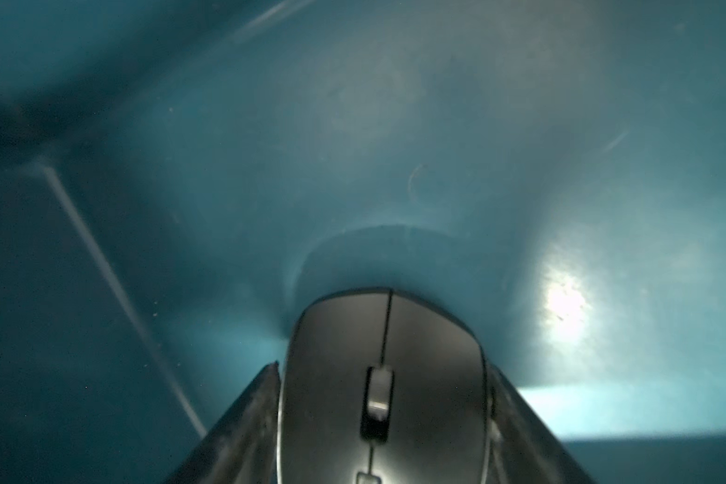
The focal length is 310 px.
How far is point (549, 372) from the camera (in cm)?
9.5
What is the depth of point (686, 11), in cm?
6.5
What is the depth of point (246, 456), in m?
0.074
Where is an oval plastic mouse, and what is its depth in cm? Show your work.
Pixel: (385, 405)
Opposite edges: (282, 387), (487, 387)
Apparent span = 487 − 282 = 205 px
Real span ≈ 5.7 cm
Depth = focal length × real span ÷ apparent span = 310 × 5.7 ÷ 205 = 8.6 cm
